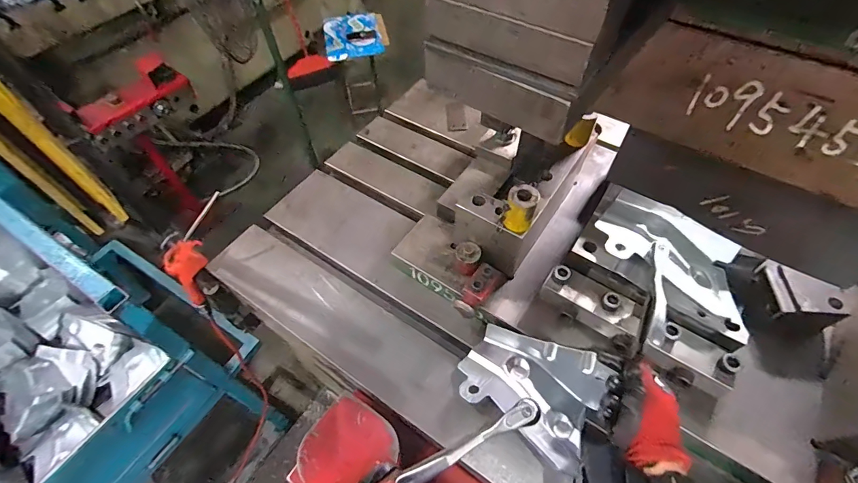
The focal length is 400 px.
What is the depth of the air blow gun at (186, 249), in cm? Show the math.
Edge pixels: (215, 191), (198, 307)
Real size ~ 19.6 cm
Size in the image = sqrt((215 - 198)**2 + (307 - 191)**2) = 117 px
Depth = focal length * real size / size in the image = 400 * 19.6 / 117 = 67.0 cm
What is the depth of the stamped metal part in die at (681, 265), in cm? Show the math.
Edge pixels: (597, 208), (745, 331)
Real size ~ 28.3 cm
Size in the image = sqrt((745 - 597)**2 + (331 - 208)**2) = 192 px
Depth = focal length * real size / size in the image = 400 * 28.3 / 192 = 59.0 cm
